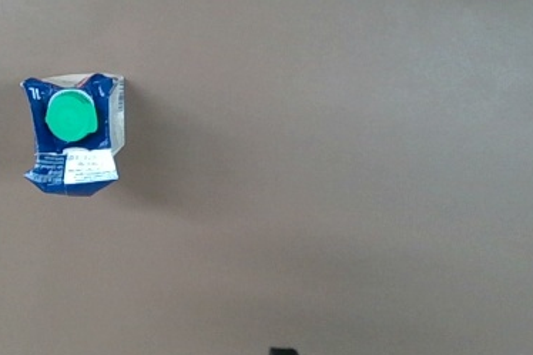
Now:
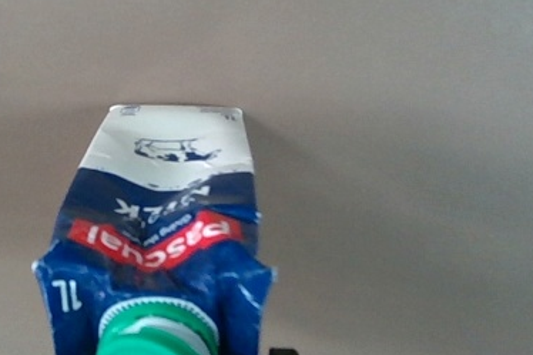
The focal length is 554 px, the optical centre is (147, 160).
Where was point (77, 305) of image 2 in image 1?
[39, 98]
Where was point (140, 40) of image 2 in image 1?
[64, 40]
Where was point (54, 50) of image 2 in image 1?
[15, 47]
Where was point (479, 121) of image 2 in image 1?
[253, 77]
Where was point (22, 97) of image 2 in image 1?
out of view
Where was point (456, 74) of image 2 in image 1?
[237, 51]
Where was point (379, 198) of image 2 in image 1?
[207, 125]
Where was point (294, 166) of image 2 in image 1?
[156, 108]
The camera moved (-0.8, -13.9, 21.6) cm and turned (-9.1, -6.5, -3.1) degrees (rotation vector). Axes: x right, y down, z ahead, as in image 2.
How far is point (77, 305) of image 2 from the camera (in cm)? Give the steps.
Match in image 1: (39, 98)
Lens distortion: small
Without the rotation = (39, 98) rotated by (9.1, 6.5, 3.1) degrees = (107, 4)
Disparity in y = 4 - 305 = -301 px
Pixels from centre = 4 - 160 = -156 px
Depth = (focal length * move down - pixels from centre * move ahead) / disparity = (554 * (-13.9) - (-156) * 21.6) / (-301) = (-7700.6 - (-3369.6)) / (-301) = -4331 / (-301) = 14.4 cm
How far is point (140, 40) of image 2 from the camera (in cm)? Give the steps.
Match in image 1: (64, 40)
Lens distortion: small
Without the rotation = (64, 40) rotated by (9.1, 6.5, 3.1) degrees = (134, -57)
Disparity in y = -57 - 40 = -97 px
Pixels from centre = -57 - 160 = -217 px
Depth = (focal length * move down - pixels from centre * move ahead) / disparity = (554 * (-13.9) - (-217) * 21.6) / (-97) = (-7700.6 - (-4687.2)) / (-97) = -3013.4 / (-97) = 31.1 cm
